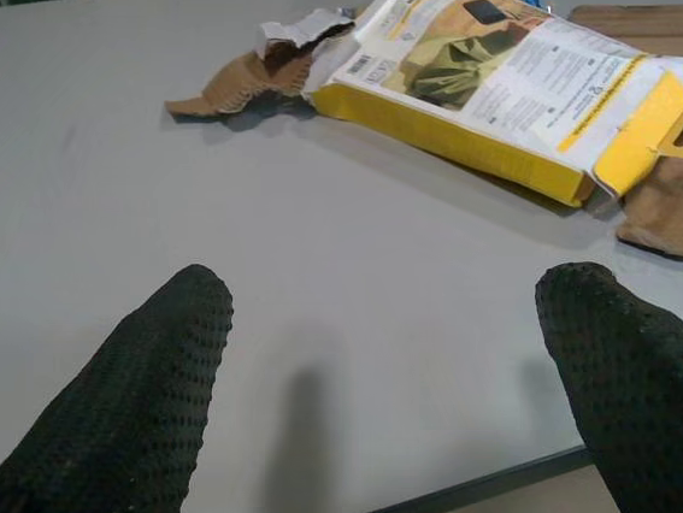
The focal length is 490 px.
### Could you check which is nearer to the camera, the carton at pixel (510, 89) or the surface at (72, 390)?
The surface at (72, 390).

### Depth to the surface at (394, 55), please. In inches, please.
Roughly 10.9 in.

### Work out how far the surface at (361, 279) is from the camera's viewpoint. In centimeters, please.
Roughly 19.5 cm.

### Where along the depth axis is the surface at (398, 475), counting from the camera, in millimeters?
Roughly 137 mm.

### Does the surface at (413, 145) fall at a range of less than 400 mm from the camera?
Yes.

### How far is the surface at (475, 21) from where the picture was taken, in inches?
Roughly 10.6 in.

